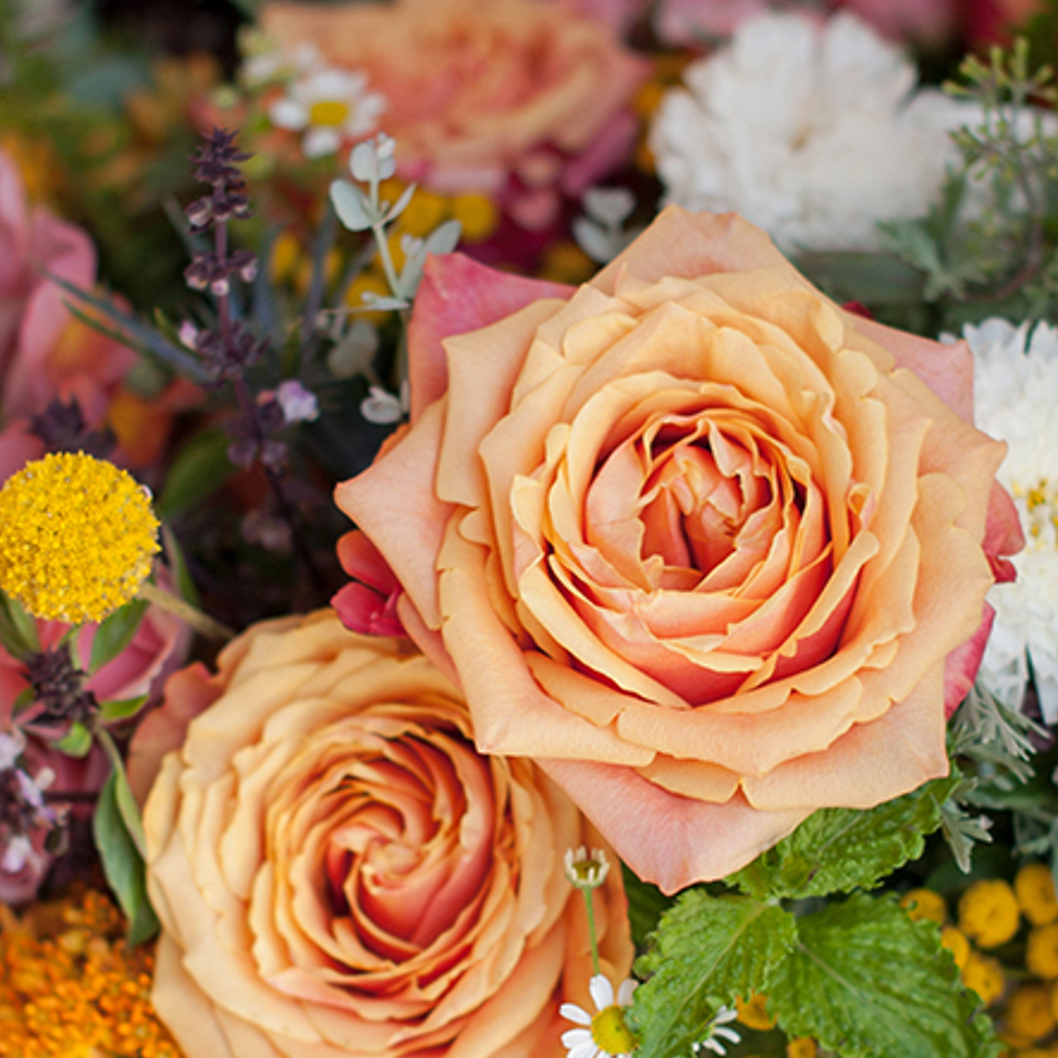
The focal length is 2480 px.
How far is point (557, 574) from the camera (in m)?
0.336
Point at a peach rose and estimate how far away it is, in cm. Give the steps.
Pixel: (689, 536)
Edge pixels: (426, 287), (937, 772)
Span in the image = sqrt((937 - 426)^2 + (772 - 287)^2) = 705 px
True span ≈ 9.7 cm
Distance = focal length * true span / span in the image = 2480 * 9.7 / 705 = 34.1 cm
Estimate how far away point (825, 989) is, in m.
0.355
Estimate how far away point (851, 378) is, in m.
0.344
